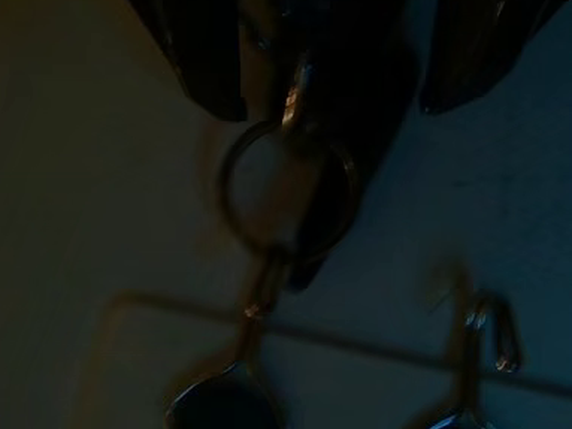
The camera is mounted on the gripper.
depth from camera for the surface at (87,314)
Tell me briefly.
In camera coordinates, the surface at (87,314) has a depth of 123 mm.
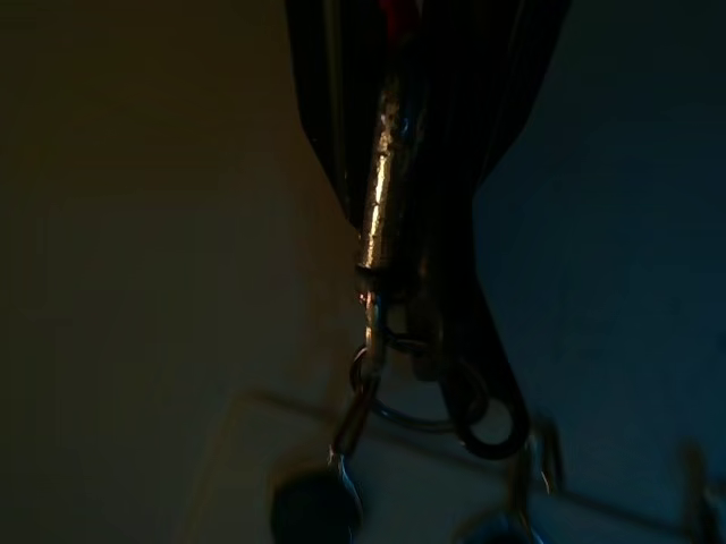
depth from camera for the surface at (347,494)
Tell me briefly.
In camera coordinates, the surface at (347,494) has a depth of 89 mm.
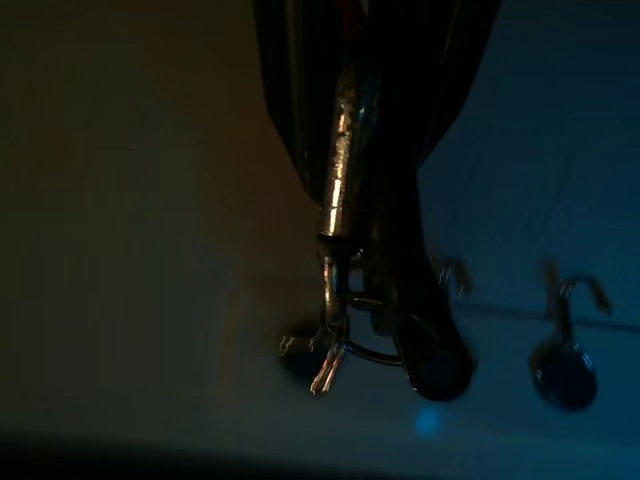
depth from camera for the silver carabiner near (331,285)
Tell me briefly.
In camera coordinates, the silver carabiner near (331,285) has a depth of 79 mm.
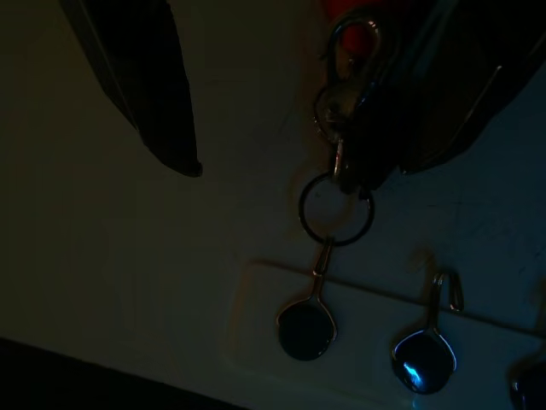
depth from camera for the surface at (116,76)
Tell me briefly.
In camera coordinates, the surface at (116,76) has a depth of 69 mm.
